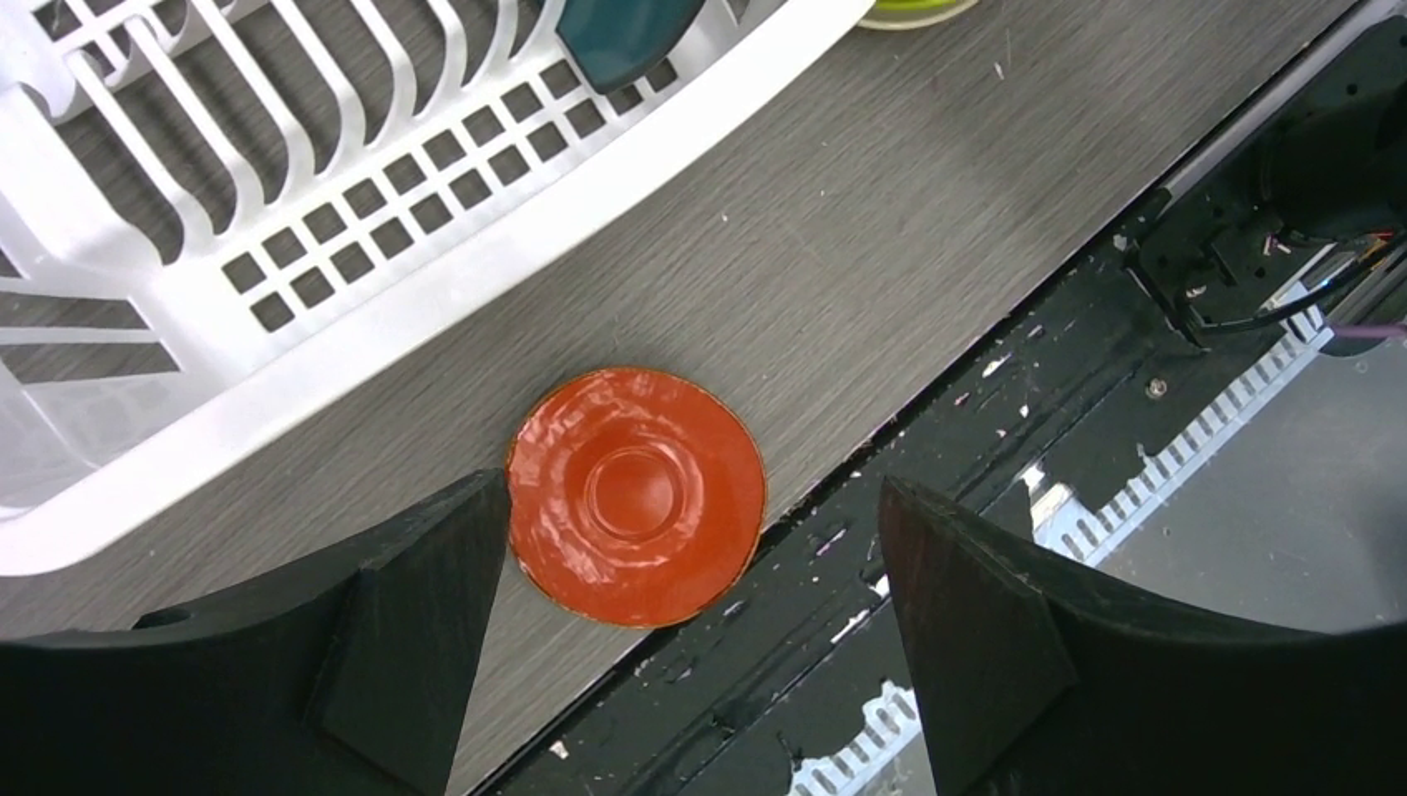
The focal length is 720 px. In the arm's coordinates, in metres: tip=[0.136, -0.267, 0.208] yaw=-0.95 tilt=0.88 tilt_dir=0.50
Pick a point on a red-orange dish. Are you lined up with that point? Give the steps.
Red-orange dish: at (636, 495)
Going straight down, the gripper lands at: (636, 438)
Error right in the picture ≈ 0.000 m
Error up in the picture ≈ -0.026 m
Picture right, in the arm's axes = (cos(yaw), sin(yaw)) = (cos(-0.95), sin(-0.95)) = (0.582, -0.813)
Picture up, in the arm's axes = (-sin(yaw), cos(yaw)) = (0.813, 0.582)
Move = error right * picture right + error up * picture up = 0.000 * (0.582, -0.813) + (-0.026) * (0.813, 0.582) = (-0.021, -0.015) m
New position = tip + move = (0.136, -0.267) + (-0.021, -0.015) = (0.115, -0.282) m
Length of the move = sqrt((-0.021)^2 + (-0.015)^2) = 0.026 m
Lined up (within 0.02 m)? 0.026 >= 0.02, so no
